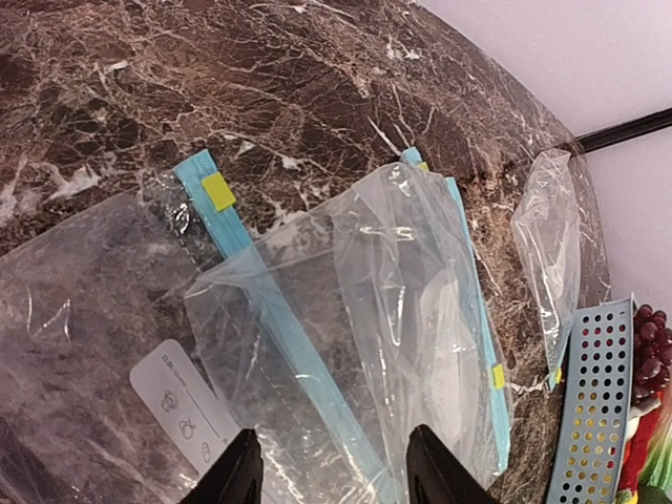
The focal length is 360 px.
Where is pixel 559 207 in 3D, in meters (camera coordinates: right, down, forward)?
(0.246, -0.049, 0.326)

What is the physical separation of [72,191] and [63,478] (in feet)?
0.34

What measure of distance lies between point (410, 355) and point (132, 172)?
15.5 cm

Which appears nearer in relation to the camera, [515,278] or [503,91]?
[515,278]

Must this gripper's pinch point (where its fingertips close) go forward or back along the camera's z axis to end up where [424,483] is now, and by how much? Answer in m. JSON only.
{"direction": "back", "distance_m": 0.017}

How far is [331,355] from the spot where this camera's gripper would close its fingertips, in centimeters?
7.0

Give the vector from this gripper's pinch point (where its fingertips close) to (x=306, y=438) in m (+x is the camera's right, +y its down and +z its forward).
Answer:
(-0.012, 0.027, 0.051)

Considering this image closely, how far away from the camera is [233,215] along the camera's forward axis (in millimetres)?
144

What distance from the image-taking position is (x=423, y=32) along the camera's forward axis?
0.27m

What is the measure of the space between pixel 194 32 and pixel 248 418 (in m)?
0.18

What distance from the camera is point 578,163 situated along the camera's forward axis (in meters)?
0.52

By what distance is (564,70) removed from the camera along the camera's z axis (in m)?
0.41

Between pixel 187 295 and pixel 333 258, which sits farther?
pixel 333 258

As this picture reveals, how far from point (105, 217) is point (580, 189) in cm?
63.9

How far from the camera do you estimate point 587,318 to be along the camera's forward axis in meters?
0.34

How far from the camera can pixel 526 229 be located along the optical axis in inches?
10.43

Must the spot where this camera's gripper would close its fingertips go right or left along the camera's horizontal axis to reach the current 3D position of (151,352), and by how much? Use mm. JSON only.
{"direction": "left", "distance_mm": 66}

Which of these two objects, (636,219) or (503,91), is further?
(636,219)

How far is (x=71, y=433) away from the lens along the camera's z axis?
9.3cm

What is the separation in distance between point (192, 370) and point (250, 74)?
0.453 feet

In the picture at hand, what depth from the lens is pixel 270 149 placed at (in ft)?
0.53

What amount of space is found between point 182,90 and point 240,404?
0.13 m

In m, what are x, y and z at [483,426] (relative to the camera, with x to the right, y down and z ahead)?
(0.096, 0.107, 0.190)

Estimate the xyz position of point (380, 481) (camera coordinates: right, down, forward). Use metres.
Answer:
(0.028, 0.120, 0.163)

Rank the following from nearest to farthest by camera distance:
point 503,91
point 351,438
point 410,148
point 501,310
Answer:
point 351,438 → point 410,148 → point 501,310 → point 503,91

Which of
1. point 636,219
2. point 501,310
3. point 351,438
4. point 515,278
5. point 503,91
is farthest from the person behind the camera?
point 636,219

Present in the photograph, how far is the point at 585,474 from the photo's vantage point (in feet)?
0.86
